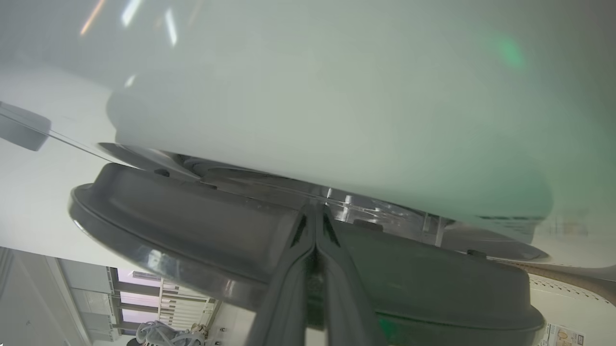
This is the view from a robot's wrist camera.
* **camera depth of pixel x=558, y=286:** 37.1 cm
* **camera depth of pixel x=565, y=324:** 39.4 cm
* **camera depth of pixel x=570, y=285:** 35.9 cm
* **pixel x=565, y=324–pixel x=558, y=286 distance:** 9.5 cm
